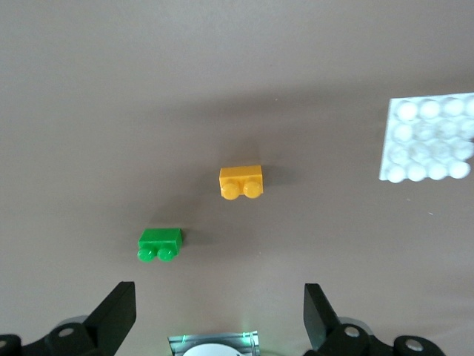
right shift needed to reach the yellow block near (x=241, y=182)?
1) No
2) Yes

2

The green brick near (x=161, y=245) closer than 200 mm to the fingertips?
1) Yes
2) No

2

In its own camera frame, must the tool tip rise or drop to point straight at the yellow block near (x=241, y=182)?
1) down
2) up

2

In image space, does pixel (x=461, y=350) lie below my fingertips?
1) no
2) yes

2

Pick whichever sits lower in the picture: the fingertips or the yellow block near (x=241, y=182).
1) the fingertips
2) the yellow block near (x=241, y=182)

1

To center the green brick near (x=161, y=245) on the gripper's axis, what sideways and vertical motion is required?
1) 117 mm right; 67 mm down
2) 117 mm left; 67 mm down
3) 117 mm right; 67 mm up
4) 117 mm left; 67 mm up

2

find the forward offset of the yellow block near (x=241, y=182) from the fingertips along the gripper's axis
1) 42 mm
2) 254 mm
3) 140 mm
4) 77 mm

2

